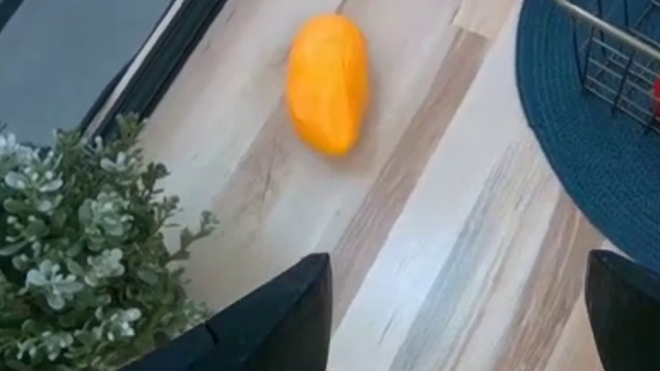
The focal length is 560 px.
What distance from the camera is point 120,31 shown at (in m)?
1.67

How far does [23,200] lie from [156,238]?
68 mm

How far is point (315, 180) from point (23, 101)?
1554mm

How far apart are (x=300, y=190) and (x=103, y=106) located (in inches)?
7.38

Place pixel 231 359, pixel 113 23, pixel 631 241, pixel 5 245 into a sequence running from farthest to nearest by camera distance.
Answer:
pixel 113 23 > pixel 631 241 > pixel 5 245 > pixel 231 359

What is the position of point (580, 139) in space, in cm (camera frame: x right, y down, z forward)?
(17.6, -3.3, 36.9)

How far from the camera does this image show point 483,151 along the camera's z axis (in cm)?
38.9

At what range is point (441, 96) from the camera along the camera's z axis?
410mm

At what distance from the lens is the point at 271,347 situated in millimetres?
74

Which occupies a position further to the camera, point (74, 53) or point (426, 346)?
point (74, 53)

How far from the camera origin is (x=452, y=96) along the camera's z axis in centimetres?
40.8

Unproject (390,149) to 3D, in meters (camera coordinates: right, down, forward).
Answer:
(0.046, -0.027, 0.410)

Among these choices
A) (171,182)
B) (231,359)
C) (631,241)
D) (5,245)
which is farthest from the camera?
(171,182)

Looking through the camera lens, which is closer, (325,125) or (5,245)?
(5,245)

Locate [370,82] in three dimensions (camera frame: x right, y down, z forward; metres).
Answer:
(0.032, -0.080, 0.430)

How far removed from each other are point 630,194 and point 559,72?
0.337 feet

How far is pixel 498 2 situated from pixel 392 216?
18.9cm

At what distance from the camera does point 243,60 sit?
0.47m

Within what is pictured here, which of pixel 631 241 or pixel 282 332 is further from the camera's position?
pixel 631 241

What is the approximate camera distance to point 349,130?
1.243ft

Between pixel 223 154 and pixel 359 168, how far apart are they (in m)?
0.11

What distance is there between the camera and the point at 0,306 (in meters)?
0.25

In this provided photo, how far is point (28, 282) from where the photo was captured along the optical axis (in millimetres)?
245
